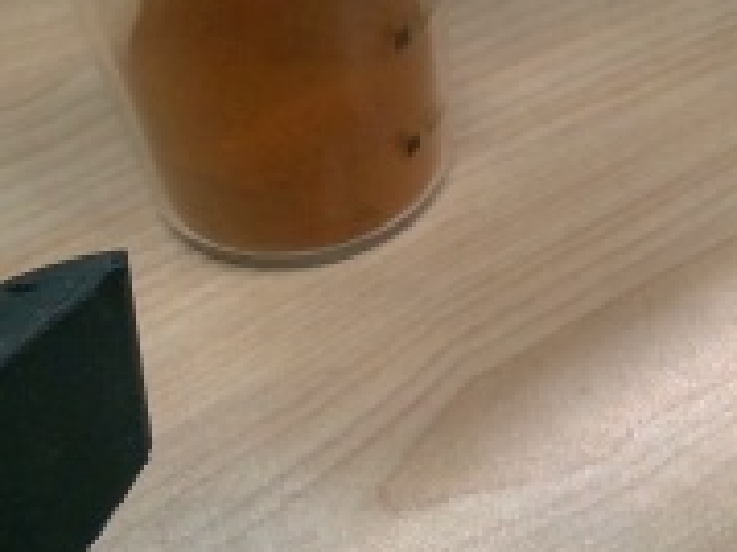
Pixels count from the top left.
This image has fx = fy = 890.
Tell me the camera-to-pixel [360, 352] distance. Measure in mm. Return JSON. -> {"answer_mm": 119}
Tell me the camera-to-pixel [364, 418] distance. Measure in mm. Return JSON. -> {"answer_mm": 112}
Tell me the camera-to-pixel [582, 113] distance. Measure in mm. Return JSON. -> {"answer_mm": 146}
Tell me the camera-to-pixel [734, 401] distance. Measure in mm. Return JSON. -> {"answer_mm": 107}
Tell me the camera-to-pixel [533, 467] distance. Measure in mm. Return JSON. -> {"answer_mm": 105}
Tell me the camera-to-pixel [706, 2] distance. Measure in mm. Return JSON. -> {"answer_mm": 164}
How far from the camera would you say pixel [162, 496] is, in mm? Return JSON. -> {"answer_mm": 109}
